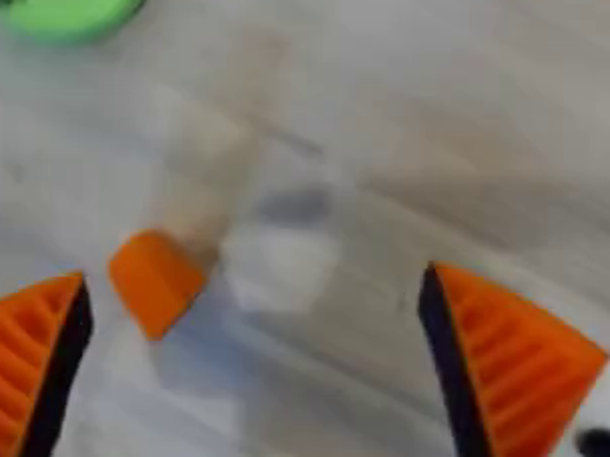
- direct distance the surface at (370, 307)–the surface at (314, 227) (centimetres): 5
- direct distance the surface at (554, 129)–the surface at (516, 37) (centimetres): 5
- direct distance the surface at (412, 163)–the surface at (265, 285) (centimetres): 9
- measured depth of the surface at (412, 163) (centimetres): 37
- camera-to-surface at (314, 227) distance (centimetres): 37
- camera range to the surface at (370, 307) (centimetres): 37
